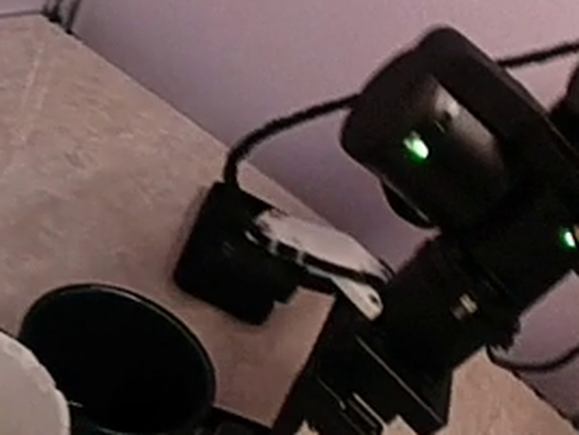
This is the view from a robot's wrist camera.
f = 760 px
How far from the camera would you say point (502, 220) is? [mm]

319 mm

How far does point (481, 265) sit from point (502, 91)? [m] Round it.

0.08 m

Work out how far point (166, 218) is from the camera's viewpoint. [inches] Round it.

23 in

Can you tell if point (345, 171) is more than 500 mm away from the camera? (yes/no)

yes

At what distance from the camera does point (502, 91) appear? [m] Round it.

0.30 m

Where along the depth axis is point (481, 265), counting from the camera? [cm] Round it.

33 cm

